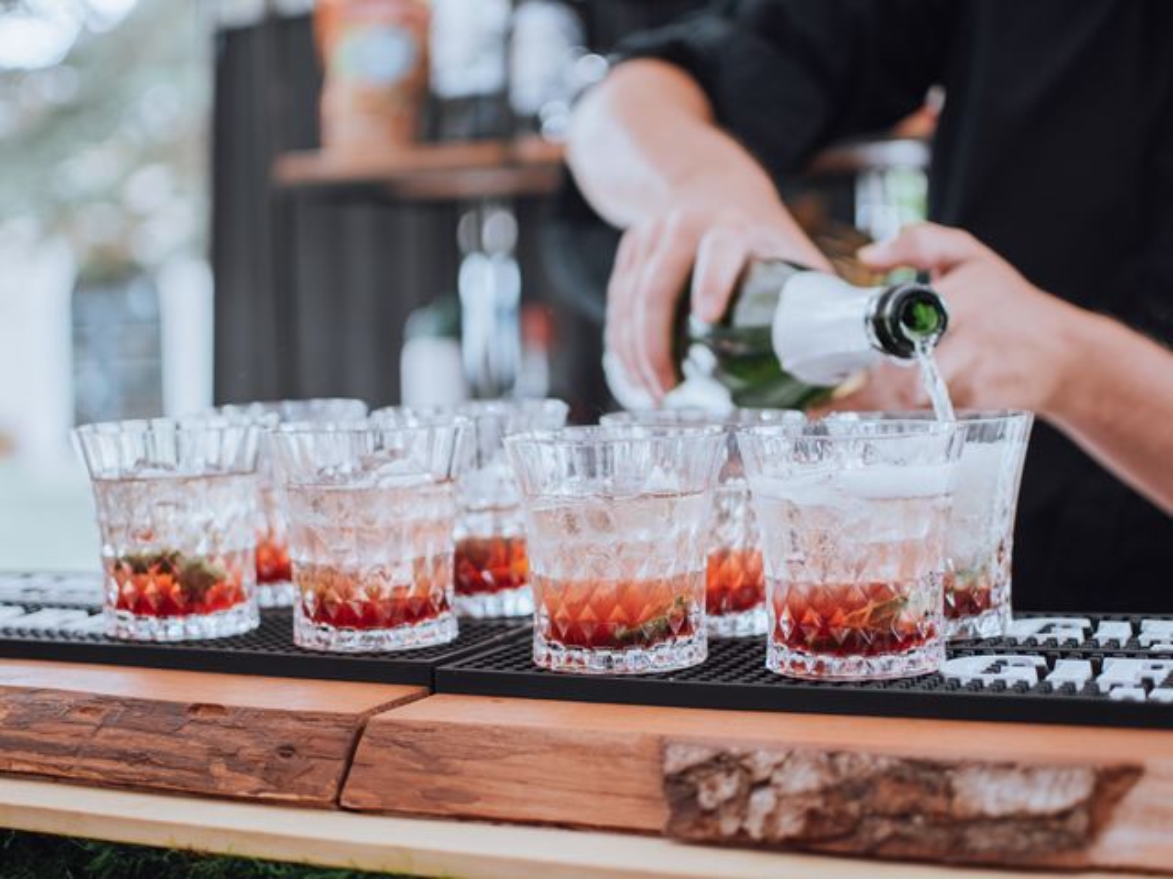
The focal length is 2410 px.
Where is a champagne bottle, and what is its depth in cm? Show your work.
Position in the image: (800, 337)
Endpoints: (679, 359), (942, 304)
Apparent size = sqrt((942 - 679)^2 + (359 - 304)^2) = 269 px
Real size: about 13.0 cm
Depth = focal length * real size / apparent size = 2410 * 13.0 / 269 = 116.5 cm
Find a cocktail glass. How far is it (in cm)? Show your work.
Position in the image: (855, 542)
Endpoints: (853, 422), (856, 678)
Apparent size = sqrt((856 - 853)^2 + (678 - 422)^2) = 256 px
Real size: about 10.2 cm
Depth = focal length * real size / apparent size = 2410 * 10.2 / 256 = 96.0 cm
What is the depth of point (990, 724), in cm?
90.4
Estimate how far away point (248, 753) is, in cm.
95.6
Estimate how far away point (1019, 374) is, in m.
1.209
